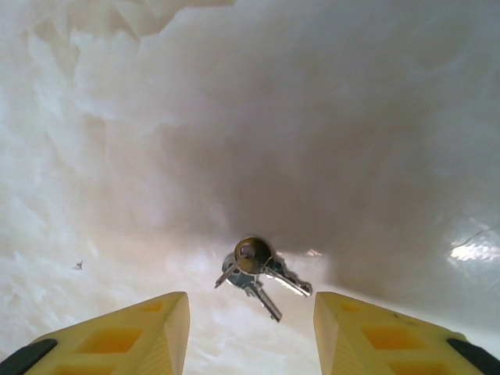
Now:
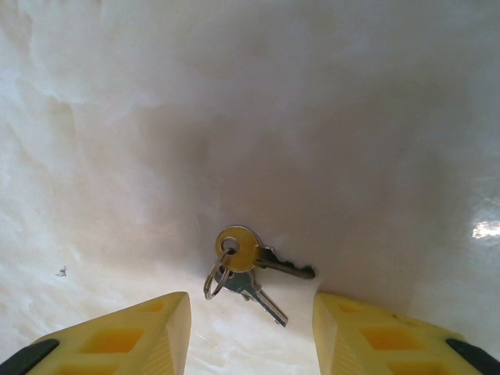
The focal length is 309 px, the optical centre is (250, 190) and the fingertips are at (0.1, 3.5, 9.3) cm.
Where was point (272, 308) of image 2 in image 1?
[270, 304]
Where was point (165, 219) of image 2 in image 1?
[177, 221]
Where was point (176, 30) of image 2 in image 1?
[201, 68]
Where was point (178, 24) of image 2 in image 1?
[203, 64]
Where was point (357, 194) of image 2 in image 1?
[340, 207]
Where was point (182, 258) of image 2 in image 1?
[190, 256]
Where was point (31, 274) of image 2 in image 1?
[48, 267]
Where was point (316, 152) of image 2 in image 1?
[307, 172]
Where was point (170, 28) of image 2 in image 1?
[196, 66]
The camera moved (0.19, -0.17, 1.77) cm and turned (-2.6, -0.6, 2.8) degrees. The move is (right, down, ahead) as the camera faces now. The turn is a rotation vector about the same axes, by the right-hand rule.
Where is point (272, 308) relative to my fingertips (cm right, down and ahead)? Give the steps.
Same point in image 1: (270, 304)
Lens distortion: small
Corrected for the turn = (270, 304) rotated by (2.6, 0.6, -2.8) degrees = (278, 287)
Parallax in y = 287 - 308 = -21 px
Pixels from centre = 287 - 190 = 97 px
Depth = (focal length * move down - pixels from centre * move ahead) / parallax = (309 * (-0.17) - 97 * 1.77) / (-21) = (-52.53 - 171.69) / (-21) = -224.22 / (-21) = 10.7 cm
Right of the camera = (x - centre x) * depth / focal length = (272 - 250) * 10.7 / 309 = 0.8 cm
Down from the camera = (y - centre y) * depth / focal length = (308 - 190) * 10.7 / 309 = 4.1 cm
From the fingertips = (right, down, depth) - fingertips = (0.8, 4.1, 10.7) - (0.1, 3.5, 9.3) = (0.7, 0.6, 1.4) cm
Between the fingers? maybe
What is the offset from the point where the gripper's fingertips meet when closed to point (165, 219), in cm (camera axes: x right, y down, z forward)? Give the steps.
Same point in image 1: (177, 221)
Lens distortion: small
Corrected for the turn = (177, 221) rotated by (2.6, 0.6, -2.8) degrees = (182, 210)
Parallax in x = 182 - 165 = 17 px
Pixels from centre = 182 - 250 = -68 px
Depth = (focal length * move right - pixels from centre * move ahead) / parallax = (309 * 0.19 - (-68) * 1.77) / 17 = (58.71 - (-120.36)) / 17 = 179.07 / 17 = 10.5 cm
Right of the camera = (x - centre x) * depth / focal length = (165 - 250) * 10.5 / 309 = -2.9 cm
Down from the camera = (y - centre y) * depth / focal length = (219 - 190) * 10.5 / 309 = 1.0 cm
From the fingertips = (right, down, depth) - fingertips = (-2.9, 1.0, 10.5) - (0.1, 3.5, 9.3) = (-3.0, -2.5, 1.2) cm
Between the fingers? no
